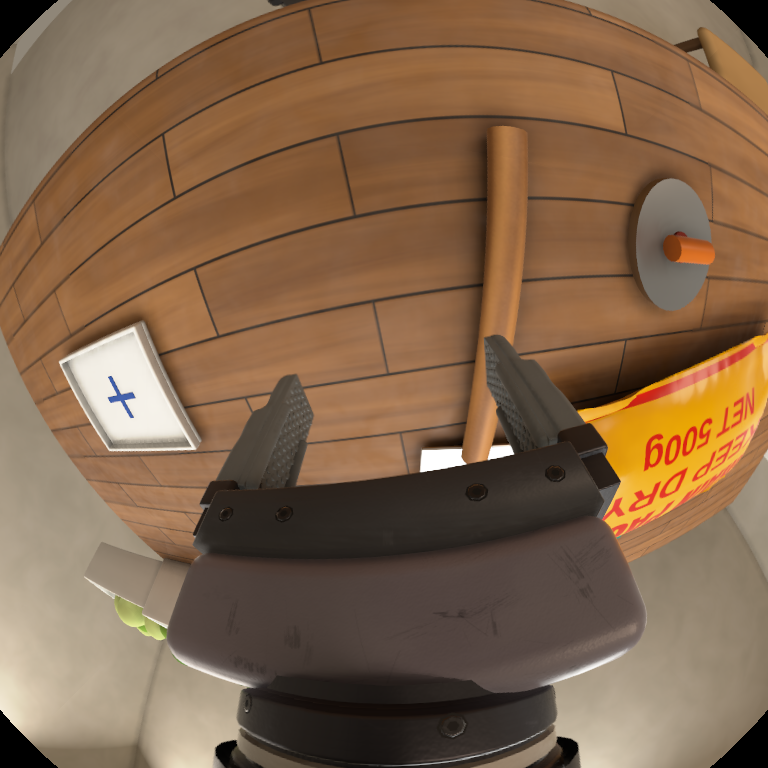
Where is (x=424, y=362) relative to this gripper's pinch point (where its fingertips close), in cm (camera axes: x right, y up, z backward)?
(2.6, 1.4, -7.8)

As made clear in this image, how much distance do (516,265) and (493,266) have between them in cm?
1.5

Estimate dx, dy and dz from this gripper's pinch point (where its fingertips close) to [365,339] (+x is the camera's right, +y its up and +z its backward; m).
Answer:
(-0.018, 0.030, -0.068)

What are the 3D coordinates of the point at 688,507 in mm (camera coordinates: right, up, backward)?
(699, -284, -401)

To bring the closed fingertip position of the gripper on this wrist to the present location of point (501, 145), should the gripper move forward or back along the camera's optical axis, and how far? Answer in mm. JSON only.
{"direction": "back", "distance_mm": 24}

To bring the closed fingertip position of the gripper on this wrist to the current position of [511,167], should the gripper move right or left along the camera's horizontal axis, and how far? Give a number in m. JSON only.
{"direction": "right", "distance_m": 0.069}

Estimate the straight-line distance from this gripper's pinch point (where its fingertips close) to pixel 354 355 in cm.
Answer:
8.2

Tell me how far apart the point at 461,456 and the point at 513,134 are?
0.253 m

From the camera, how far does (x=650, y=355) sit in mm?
219

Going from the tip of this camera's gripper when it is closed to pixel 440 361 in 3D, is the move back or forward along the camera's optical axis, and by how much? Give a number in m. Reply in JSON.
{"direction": "forward", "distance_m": 0.077}

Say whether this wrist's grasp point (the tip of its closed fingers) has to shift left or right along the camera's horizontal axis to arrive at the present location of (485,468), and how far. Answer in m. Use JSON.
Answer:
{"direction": "right", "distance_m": 0.018}

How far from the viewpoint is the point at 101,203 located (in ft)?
0.490

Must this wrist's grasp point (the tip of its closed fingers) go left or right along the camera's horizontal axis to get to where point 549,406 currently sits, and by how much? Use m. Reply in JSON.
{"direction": "right", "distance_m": 0.048}

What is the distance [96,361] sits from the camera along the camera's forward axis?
0.225 m

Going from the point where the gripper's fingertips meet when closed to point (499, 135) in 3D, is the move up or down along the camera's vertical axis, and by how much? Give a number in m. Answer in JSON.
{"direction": "up", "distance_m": 0.142}

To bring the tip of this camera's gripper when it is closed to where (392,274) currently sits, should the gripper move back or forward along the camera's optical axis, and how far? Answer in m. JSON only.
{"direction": "forward", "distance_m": 0.043}

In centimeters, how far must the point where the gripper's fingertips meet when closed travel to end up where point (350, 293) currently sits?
8.3

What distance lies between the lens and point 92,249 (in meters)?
0.170

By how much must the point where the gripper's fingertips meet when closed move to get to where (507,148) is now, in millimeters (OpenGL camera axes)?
(67, 134, 25)
